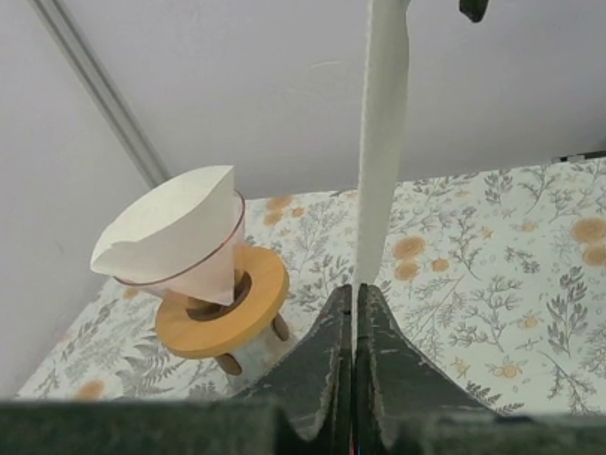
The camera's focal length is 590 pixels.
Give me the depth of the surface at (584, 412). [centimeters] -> 43 cm
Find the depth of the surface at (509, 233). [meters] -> 0.63 m
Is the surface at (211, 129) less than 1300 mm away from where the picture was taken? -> yep
